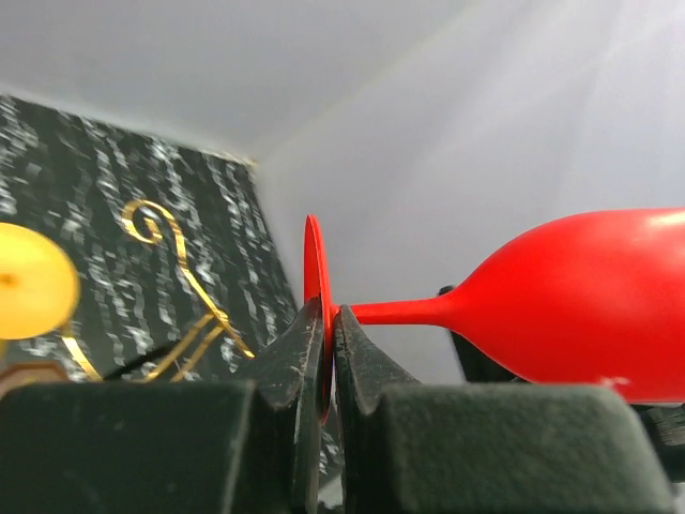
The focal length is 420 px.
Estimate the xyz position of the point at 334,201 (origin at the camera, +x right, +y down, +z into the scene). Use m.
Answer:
(-0.001, -0.132, 0.956)

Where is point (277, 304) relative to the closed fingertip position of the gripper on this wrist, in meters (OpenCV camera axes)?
(-0.119, 0.076, 0.737)

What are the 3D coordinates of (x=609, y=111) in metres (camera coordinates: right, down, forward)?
(0.441, -0.237, 0.665)

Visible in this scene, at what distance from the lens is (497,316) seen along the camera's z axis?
155 mm

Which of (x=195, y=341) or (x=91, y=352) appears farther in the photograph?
(x=195, y=341)

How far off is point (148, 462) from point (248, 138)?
3.327ft

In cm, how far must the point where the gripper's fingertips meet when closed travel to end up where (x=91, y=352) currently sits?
50.4

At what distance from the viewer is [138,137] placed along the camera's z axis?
30.53 inches

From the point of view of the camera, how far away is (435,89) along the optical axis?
85.0 cm

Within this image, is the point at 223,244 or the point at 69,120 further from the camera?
the point at 223,244

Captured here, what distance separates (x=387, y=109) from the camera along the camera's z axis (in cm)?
90.5

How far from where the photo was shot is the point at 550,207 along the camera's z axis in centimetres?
71.1

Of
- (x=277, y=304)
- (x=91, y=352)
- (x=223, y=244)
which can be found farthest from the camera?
(x=277, y=304)

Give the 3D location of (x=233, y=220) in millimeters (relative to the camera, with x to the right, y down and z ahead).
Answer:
(-216, -85, 898)

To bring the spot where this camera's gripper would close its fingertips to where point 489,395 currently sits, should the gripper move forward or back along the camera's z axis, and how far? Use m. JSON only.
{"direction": "back", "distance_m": 0.116}

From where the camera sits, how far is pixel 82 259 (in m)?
0.58

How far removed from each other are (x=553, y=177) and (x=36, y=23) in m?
0.81

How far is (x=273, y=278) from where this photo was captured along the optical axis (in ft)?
3.00

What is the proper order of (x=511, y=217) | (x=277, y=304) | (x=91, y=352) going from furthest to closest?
1. (x=277, y=304)
2. (x=511, y=217)
3. (x=91, y=352)

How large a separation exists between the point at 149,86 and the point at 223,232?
11.59 inches

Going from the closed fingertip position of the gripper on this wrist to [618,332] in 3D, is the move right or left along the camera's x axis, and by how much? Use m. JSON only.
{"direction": "right", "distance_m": 0.098}

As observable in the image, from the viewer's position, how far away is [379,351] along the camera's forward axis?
0.10 metres

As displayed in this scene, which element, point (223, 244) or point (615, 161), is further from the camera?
point (223, 244)

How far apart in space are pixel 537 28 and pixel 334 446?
869mm

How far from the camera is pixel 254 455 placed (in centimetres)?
4.1

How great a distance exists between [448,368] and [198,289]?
0.49 metres

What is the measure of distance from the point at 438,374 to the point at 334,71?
0.66 m
